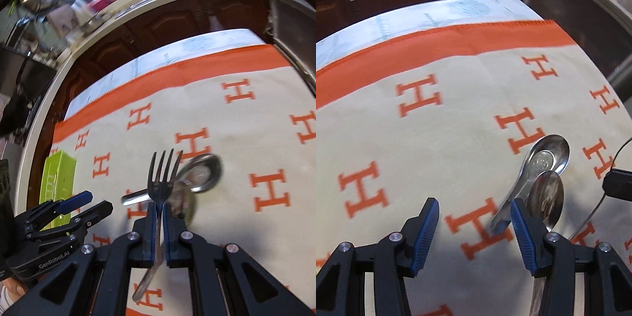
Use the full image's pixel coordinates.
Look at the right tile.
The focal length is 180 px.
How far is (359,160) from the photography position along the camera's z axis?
0.156 meters

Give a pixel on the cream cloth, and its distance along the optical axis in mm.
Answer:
[450, 132], 177 mm

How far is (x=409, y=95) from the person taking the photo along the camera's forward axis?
184mm

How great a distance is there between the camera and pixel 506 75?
212 millimetres

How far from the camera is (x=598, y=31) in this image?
42.6 cm

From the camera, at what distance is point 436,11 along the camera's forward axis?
10.10 inches

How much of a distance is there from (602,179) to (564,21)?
0.707 meters

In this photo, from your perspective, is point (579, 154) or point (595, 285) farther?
point (579, 154)

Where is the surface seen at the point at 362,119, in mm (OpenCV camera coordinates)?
(-120, -40, 168)

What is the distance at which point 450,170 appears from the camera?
0.166 meters

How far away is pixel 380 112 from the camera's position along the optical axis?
0.173 m

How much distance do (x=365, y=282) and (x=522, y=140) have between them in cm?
21.3

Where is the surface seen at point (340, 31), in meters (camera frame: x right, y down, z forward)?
(-0.262, -0.245, 0.220)

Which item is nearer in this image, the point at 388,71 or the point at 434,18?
the point at 388,71

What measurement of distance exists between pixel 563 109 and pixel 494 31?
6.49 inches

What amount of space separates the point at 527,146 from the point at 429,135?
0.099 metres

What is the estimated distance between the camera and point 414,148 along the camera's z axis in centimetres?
16.7

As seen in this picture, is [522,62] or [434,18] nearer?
[522,62]
